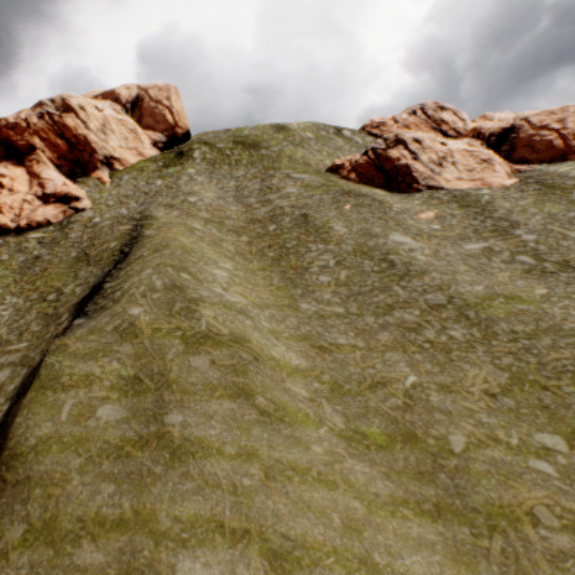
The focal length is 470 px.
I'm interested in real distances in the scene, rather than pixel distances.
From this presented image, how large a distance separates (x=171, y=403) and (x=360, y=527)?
8.13m

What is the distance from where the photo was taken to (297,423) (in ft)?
62.5

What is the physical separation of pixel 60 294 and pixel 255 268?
50.7 feet

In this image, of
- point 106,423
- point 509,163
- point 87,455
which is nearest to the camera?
point 87,455

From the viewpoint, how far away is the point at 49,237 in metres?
44.8

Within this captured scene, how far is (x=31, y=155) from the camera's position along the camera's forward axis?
170ft

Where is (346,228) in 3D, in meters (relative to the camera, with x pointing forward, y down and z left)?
(38.22, -4.70, -4.43)

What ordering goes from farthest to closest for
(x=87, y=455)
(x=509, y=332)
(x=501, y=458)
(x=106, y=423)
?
(x=509, y=332)
(x=501, y=458)
(x=106, y=423)
(x=87, y=455)

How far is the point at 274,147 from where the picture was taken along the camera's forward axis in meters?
61.9

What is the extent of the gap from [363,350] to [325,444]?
300 inches

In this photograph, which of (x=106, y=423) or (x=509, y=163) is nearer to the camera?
(x=106, y=423)

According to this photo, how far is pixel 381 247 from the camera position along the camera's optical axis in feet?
114

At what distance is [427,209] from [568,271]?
13881 mm

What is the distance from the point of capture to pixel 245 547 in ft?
43.3

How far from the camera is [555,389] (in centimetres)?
2199

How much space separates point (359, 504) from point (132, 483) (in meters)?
7.50

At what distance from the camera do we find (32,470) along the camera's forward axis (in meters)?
15.4

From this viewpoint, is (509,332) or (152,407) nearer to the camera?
(152,407)

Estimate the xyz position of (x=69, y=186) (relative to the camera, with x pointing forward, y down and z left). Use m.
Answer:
(49.20, -11.23, 24.30)

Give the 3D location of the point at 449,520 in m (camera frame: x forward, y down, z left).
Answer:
(16.37, 7.69, -5.24)

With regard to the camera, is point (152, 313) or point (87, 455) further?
point (152, 313)

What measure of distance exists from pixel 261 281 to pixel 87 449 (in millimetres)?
17821

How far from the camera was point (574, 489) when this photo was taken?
17.7m
